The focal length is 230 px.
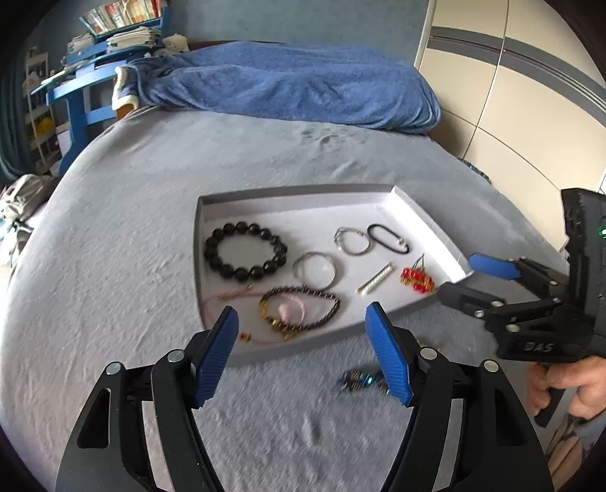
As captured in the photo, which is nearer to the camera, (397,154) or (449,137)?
(397,154)

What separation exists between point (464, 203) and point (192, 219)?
1.845 feet

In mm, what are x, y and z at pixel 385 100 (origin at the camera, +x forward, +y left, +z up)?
(751, -329, 600)

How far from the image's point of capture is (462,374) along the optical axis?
6.3 centimetres

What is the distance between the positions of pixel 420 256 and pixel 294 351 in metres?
0.212

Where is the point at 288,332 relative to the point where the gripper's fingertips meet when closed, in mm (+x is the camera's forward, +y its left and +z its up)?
(50, 12, -32)

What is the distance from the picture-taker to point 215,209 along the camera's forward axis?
0.262 meters

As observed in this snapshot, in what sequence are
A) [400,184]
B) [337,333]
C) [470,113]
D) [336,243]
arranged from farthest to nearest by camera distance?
1. [470,113]
2. [400,184]
3. [336,243]
4. [337,333]

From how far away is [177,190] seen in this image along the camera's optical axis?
1.012 feet

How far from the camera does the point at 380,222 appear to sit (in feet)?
1.048

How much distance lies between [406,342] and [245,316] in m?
0.142

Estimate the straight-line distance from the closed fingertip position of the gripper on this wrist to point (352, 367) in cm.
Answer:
8.5

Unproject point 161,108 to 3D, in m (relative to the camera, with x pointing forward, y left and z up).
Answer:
(0.609, 0.508, 0.509)

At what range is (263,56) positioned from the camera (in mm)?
755

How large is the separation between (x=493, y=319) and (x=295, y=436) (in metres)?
0.152

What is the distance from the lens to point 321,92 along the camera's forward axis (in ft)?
2.433

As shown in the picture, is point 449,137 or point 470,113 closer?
point 470,113

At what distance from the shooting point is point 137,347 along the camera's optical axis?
0.146 metres

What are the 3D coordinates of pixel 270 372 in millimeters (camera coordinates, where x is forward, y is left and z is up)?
(160, 25, -94)

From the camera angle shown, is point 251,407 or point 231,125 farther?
point 231,125

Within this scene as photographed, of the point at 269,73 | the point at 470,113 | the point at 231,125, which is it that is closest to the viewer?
the point at 231,125

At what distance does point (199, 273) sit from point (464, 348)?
10.85 inches

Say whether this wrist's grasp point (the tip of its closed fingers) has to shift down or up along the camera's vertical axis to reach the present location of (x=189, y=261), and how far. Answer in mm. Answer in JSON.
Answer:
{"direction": "up", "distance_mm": 23}

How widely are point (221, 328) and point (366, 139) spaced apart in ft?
2.374

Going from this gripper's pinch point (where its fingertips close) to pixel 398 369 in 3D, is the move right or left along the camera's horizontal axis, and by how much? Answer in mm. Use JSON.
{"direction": "right", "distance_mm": 34}

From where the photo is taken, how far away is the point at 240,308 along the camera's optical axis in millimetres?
193

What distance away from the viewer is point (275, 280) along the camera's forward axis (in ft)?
0.729
